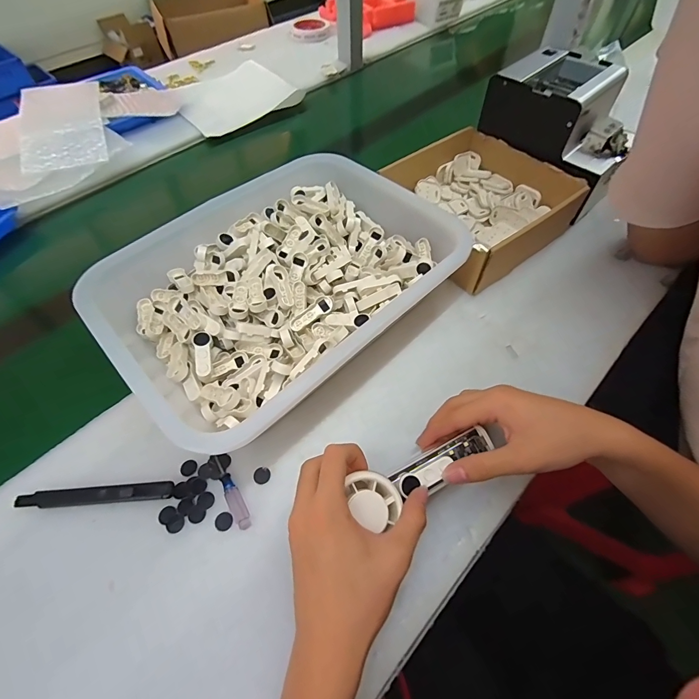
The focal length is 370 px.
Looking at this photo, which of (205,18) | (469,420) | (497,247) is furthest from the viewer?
(205,18)

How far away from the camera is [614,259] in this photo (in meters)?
0.482

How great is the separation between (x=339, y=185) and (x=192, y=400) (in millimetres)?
328

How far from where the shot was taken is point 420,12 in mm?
929

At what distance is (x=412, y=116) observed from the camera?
984 mm

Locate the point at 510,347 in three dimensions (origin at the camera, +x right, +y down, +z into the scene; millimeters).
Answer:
(179, -2, 414)

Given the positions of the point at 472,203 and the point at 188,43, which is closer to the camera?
the point at 472,203

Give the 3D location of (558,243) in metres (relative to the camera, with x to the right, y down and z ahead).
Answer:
(0.286, -0.146, 0.509)

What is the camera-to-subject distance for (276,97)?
0.728m

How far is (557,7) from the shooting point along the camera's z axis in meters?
0.543

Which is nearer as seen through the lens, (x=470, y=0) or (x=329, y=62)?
(x=329, y=62)

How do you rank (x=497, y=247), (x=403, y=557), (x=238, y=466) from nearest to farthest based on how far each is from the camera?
1. (x=403, y=557)
2. (x=238, y=466)
3. (x=497, y=247)

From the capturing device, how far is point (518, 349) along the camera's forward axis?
412 millimetres

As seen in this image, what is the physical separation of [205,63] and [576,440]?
1042mm

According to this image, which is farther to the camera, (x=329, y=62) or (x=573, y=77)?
(x=329, y=62)

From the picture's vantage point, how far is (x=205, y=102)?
0.720 metres

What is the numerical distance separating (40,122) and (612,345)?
2.998ft

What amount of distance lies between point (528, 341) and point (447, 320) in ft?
0.298

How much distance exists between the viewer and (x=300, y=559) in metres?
0.241

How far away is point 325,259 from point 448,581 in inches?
13.13

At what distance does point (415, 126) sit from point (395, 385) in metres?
0.894

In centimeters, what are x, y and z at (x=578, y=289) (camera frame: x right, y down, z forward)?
(28.5, -7.4, 46.4)

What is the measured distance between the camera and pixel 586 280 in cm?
47.0
